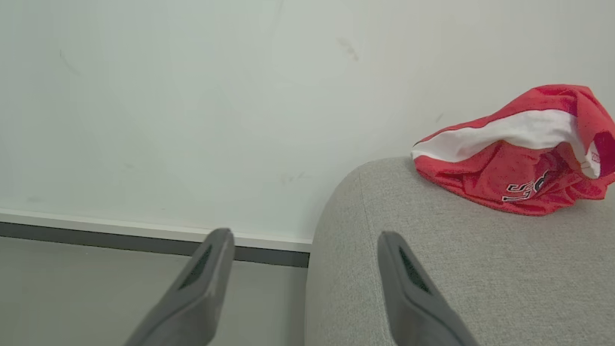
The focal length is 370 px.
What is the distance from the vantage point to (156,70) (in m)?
0.57

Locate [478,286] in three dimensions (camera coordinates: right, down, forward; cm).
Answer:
(12.7, 8.4, 26.4)

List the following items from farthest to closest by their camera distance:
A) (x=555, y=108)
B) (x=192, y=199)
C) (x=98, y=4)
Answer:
(x=192, y=199) > (x=98, y=4) > (x=555, y=108)

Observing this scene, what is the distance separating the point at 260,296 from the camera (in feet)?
2.21

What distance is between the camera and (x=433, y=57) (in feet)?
1.82

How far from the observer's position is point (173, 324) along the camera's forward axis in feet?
0.23

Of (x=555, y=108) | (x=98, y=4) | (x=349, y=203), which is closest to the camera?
(x=555, y=108)

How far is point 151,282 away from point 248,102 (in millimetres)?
383

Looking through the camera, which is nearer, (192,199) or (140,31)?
(140,31)

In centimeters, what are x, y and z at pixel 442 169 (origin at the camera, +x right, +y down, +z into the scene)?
(13.6, -0.4, 37.5)

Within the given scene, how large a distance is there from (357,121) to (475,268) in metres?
0.36

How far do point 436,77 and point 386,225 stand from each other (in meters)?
0.32

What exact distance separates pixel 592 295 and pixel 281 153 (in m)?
0.48

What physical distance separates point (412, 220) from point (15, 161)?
69.8cm

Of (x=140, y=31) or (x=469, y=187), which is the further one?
(x=140, y=31)

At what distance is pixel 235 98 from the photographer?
1.944 feet

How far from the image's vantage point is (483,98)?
583 millimetres

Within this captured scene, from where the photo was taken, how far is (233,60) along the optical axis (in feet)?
1.85

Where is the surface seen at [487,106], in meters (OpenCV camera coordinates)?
(0.282, -0.105, 0.587)

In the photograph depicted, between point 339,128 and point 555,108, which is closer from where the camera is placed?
point 555,108

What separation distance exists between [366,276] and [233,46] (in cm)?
40.1

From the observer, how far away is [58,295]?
61.8cm

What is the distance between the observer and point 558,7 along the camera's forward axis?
1.700 feet
